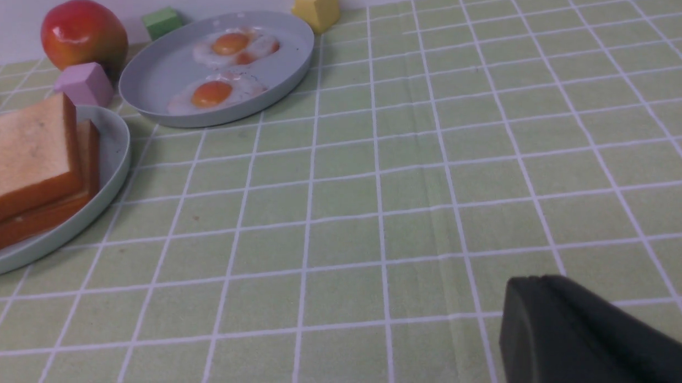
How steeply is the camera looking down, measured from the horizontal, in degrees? 43
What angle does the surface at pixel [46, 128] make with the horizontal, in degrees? 3
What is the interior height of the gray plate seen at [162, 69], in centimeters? 1.7
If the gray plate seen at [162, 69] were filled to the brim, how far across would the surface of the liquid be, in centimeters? 17.5
